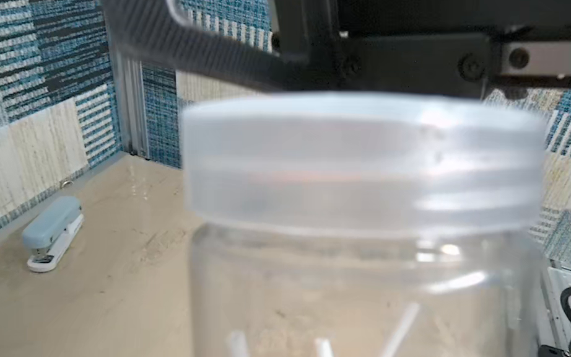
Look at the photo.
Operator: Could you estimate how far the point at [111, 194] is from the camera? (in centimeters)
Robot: Its depth is about 70.7 cm.
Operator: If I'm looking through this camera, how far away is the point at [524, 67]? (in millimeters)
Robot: It's about 103 mm away.
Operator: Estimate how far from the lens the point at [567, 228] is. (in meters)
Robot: 0.615 m or so.
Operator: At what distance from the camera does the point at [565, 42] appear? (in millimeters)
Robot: The point at [565, 42] sits about 96 mm away.
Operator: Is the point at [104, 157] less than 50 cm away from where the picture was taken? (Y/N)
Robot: N.
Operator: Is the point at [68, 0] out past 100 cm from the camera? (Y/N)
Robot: N.
